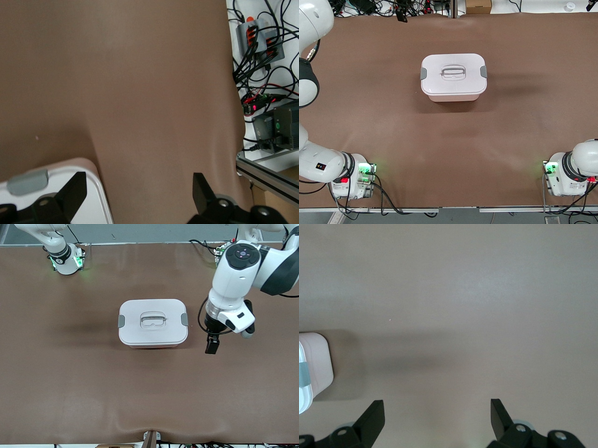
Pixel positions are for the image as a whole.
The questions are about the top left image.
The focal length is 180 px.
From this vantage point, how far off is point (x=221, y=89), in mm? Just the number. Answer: 551
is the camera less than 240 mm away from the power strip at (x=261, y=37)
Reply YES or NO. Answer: NO
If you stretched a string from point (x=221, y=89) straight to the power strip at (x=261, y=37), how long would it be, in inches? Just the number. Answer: 7.5
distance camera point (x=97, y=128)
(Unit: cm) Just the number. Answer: 48.6
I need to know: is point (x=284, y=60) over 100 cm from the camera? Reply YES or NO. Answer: NO
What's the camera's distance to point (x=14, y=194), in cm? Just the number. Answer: 31.3
